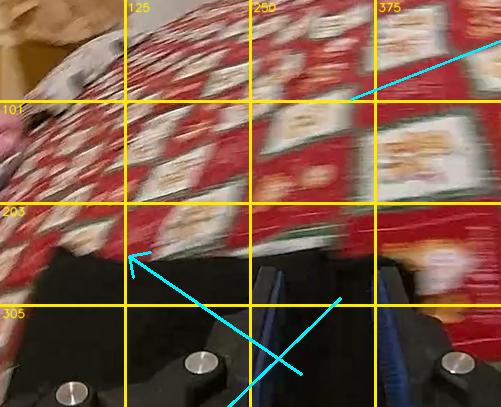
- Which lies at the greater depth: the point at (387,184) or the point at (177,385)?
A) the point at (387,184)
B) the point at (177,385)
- A
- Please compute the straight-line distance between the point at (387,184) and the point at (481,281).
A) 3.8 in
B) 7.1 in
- A
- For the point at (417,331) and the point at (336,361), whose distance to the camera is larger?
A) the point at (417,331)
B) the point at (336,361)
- B
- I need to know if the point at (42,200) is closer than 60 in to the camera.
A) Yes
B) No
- A
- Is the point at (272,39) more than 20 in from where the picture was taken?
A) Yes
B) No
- A
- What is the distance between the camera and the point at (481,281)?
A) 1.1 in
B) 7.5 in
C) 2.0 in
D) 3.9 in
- B
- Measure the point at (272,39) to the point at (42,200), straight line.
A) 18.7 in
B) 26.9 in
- A
